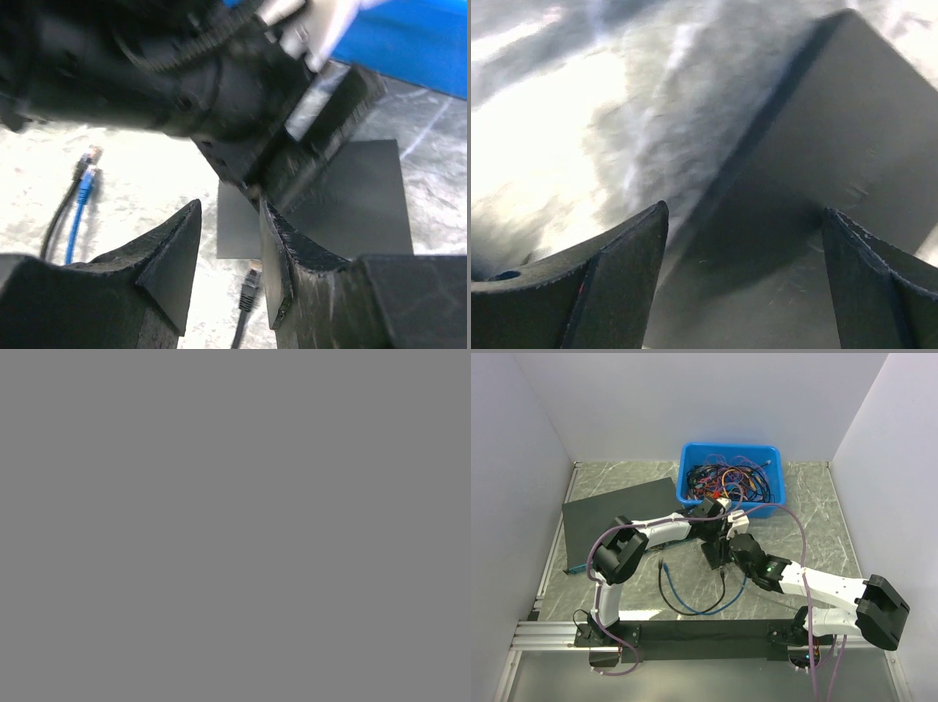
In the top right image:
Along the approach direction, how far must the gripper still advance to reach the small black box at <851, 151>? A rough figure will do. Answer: 2 cm
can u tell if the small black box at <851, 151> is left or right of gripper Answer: right
